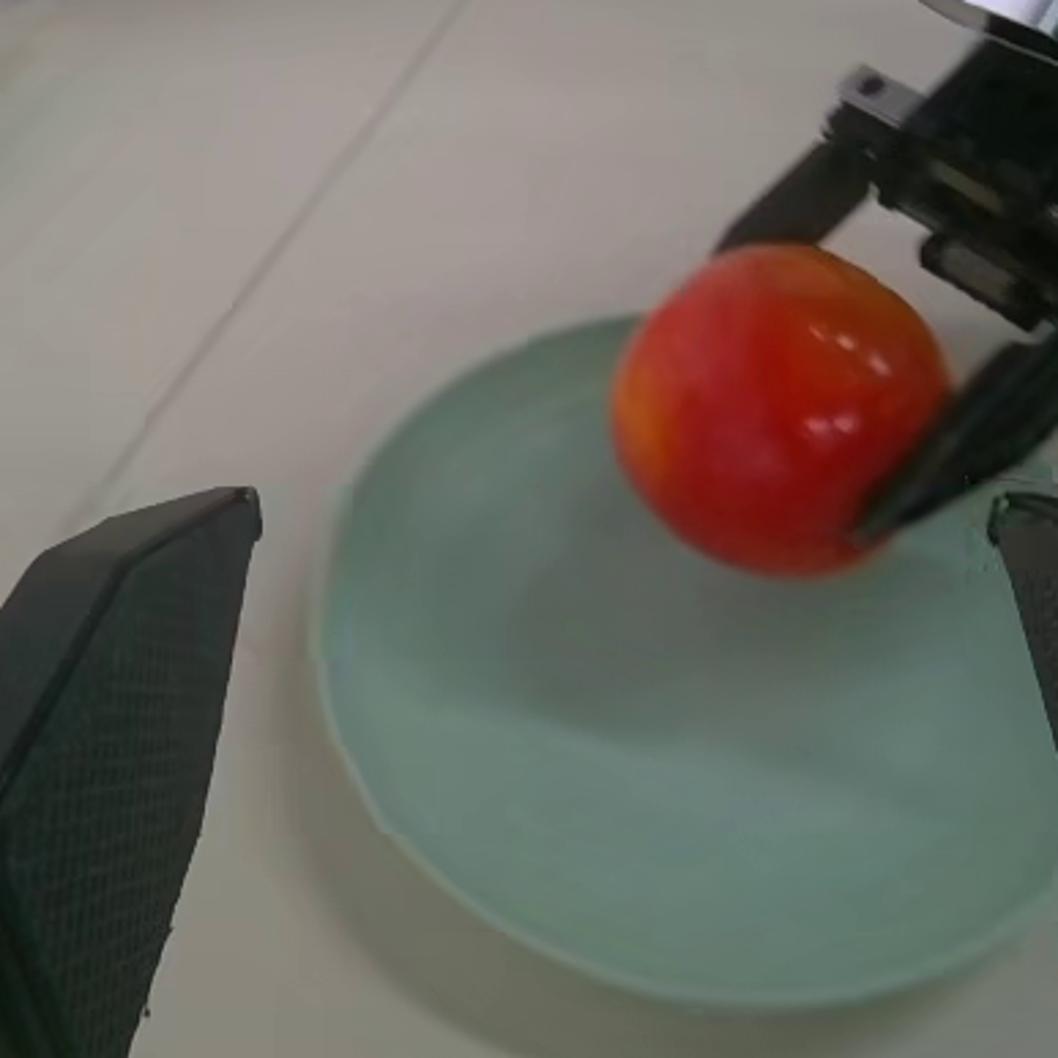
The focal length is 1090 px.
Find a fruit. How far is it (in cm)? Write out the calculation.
Location: (785, 378)
Opposite edges: (700, 547), (841, 260)
Span in pixels = √((841 − 700)² + (547 − 260)²) = 320 px
Real span ≈ 6.6 cm
Distance from the camera = focal length × real span / span in pixels = 1090 × 6.6 / 320 = 22.5 cm
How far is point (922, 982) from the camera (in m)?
0.202
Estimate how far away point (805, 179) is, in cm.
25.7
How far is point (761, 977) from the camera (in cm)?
19.7
